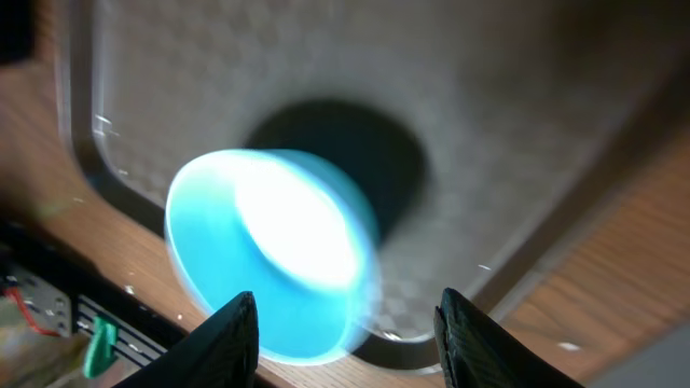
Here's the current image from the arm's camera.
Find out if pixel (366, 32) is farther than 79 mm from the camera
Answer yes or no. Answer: Yes.
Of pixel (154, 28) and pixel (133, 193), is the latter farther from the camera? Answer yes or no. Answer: Yes.
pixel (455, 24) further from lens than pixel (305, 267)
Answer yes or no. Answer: No.
